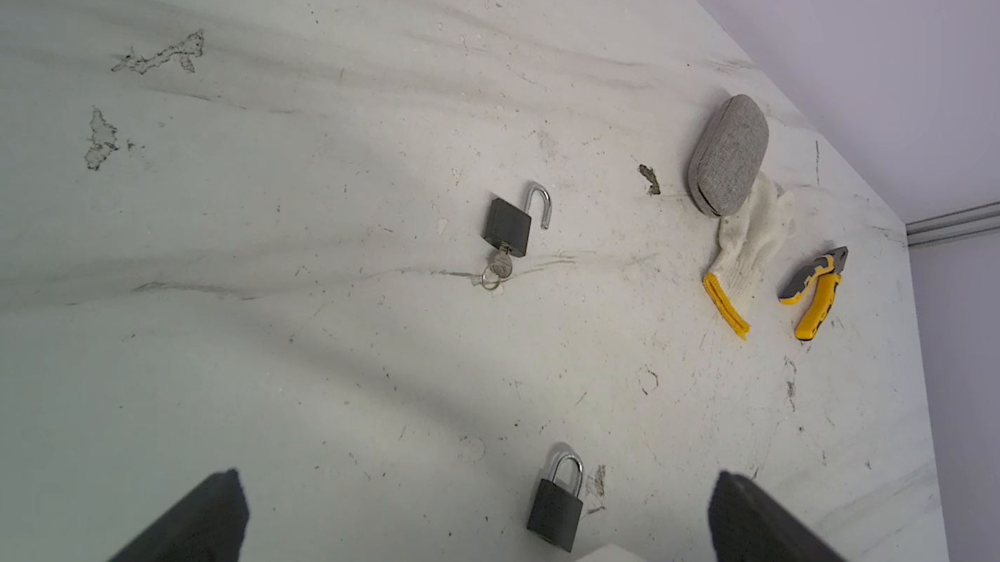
(1) To carry the white glove over to the padlock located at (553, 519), should the arm head toward the left side of the frame?
Solution: Yes.
(2) Sweeping the gripper from the image's right edge toward its left edge, which object does it meet first, the padlock or the grey pouch?
Solution: The grey pouch.
(3) If you swept your eyes up from the bottom edge of the picture, which of the yellow cuff or the padlock would you come to first?
Solution: The padlock.
(4) Of the yellow cuff and the padlock, is the padlock the one that isn't nearer the camera?
Solution: No.
(5) Hooking the white glove and towing it leftward across the picture would take it which way, toward the centre or away from the centre?
Solution: Toward the centre.
